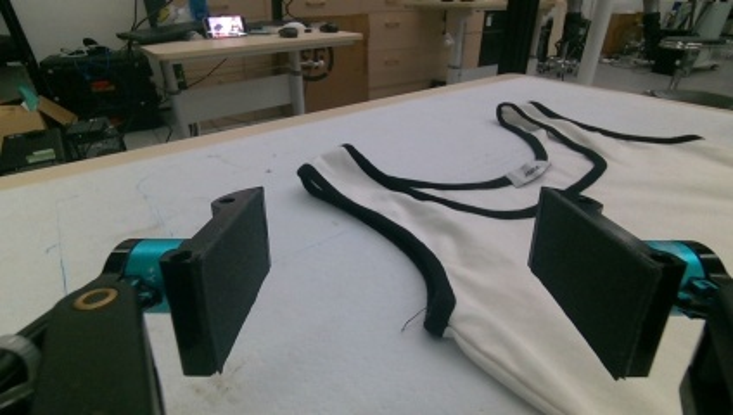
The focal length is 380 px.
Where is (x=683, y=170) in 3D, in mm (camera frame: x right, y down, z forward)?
(266, -31, 313)

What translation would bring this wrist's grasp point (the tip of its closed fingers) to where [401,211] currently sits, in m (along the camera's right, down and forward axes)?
(0.014, -0.005, 0.143)

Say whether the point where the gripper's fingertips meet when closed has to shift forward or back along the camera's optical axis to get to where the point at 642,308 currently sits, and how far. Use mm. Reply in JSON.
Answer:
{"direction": "back", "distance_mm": 45}

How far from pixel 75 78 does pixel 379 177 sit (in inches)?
87.90

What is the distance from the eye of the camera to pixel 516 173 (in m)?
0.31

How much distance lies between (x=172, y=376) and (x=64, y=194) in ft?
0.70

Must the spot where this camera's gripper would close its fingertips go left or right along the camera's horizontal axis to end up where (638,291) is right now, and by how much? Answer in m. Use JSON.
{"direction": "right", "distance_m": 0.041}

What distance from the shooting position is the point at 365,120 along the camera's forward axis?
433 mm

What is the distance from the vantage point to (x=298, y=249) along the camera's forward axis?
0.22m

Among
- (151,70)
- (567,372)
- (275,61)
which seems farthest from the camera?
(151,70)

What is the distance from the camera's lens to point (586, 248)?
3.31 inches

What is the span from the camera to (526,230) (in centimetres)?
23.6

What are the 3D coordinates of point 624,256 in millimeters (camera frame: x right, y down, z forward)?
(50, 10, 73)

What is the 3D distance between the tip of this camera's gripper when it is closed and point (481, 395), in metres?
0.08

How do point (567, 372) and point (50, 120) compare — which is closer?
point (567, 372)

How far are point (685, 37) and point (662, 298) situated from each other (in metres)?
3.71

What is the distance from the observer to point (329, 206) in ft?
0.86

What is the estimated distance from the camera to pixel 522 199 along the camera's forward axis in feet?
0.89

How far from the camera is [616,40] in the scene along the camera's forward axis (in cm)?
306.7

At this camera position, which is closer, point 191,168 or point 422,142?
point 191,168

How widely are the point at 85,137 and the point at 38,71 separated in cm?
91.8

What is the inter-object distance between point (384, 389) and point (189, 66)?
6.196 feet

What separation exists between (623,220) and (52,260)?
0.35 metres

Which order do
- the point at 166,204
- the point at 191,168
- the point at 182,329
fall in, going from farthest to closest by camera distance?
the point at 191,168 → the point at 166,204 → the point at 182,329

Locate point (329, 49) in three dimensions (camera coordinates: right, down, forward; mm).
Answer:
(-200, -844, 1994)

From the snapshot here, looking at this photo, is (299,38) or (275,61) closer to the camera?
(299,38)

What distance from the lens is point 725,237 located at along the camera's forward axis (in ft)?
0.75
